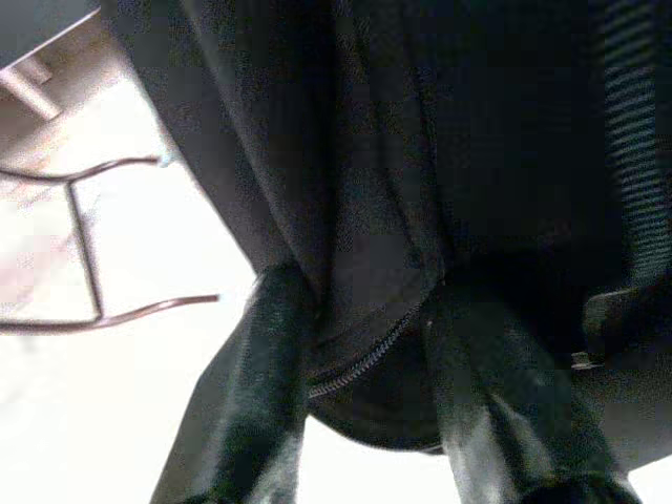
Estimate the distance from the camera to pixel <331, 132>. Answer in cm. A rough figure will do. Answer in JSON.
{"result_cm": 8}

Pick the nearer of pixel <202, 106> and pixel <80, 354>. Answer in JSON.
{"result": "pixel <202, 106>"}

What's the camera depth reading for pixel <158, 57> in cm? A rough figure will do. Answer in JSON.
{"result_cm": 8}

